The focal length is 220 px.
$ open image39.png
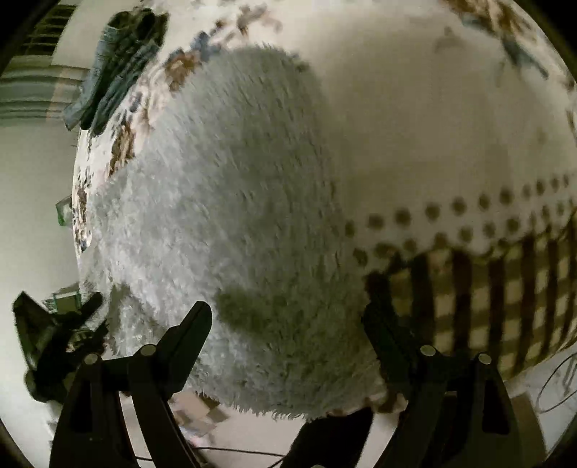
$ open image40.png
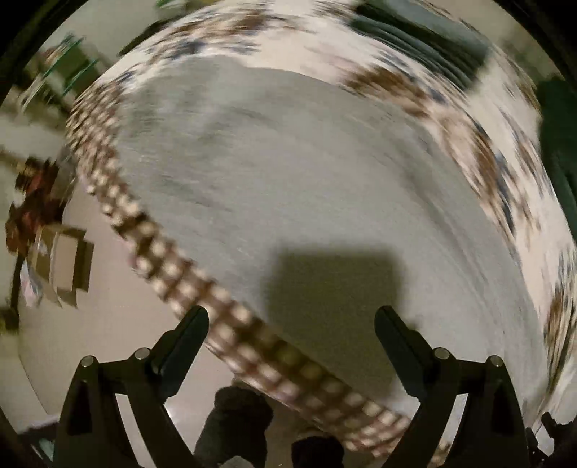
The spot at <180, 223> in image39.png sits 157 mm from the camera.
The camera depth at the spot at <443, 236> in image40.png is 190 mm.
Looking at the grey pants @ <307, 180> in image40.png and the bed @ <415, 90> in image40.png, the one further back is the bed.
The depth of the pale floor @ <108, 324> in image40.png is 709 mm.
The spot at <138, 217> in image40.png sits 212 mm from the camera.
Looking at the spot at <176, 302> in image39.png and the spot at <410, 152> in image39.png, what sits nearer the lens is the spot at <410, 152> in image39.png.
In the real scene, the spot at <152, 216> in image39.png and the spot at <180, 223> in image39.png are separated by 45 mm, point to point.
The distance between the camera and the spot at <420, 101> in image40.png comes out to 250 mm.
